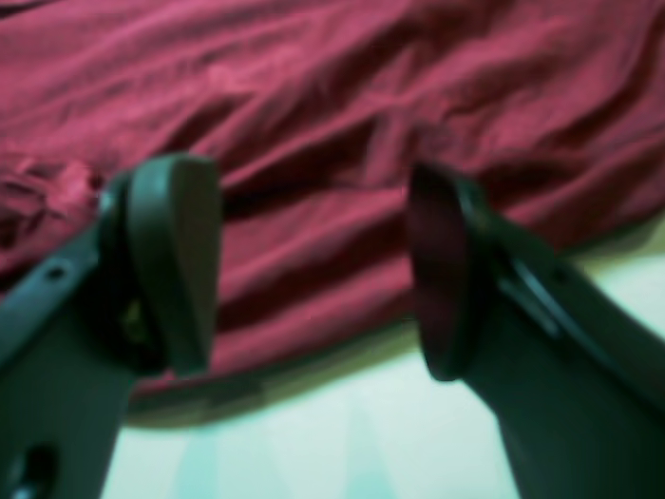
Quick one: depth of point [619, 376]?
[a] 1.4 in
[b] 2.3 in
b
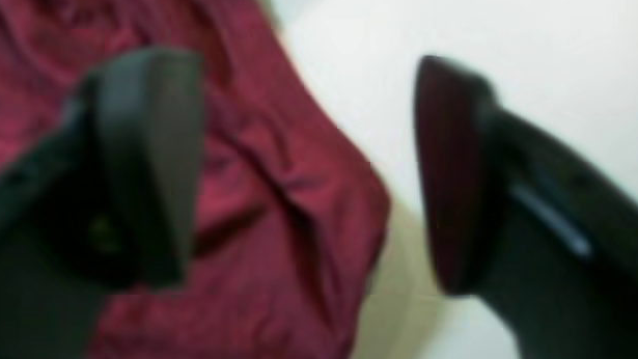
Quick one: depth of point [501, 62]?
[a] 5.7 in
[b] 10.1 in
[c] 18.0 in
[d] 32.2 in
b
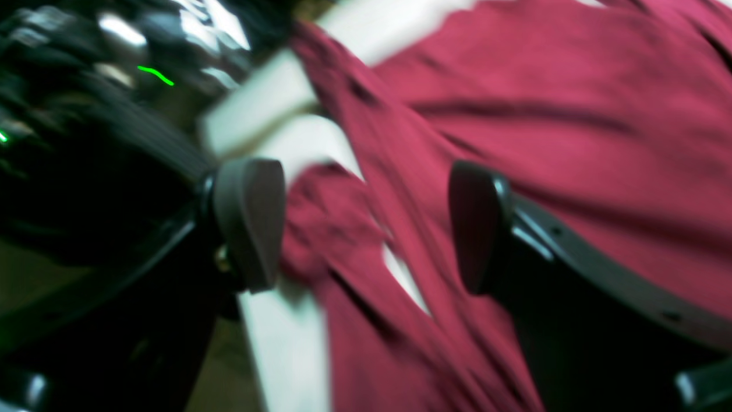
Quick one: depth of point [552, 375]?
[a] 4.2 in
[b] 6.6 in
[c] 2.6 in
c
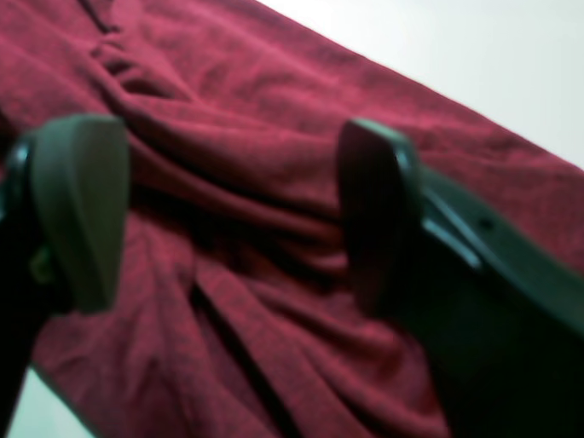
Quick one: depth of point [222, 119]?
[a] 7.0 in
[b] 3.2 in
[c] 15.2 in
a
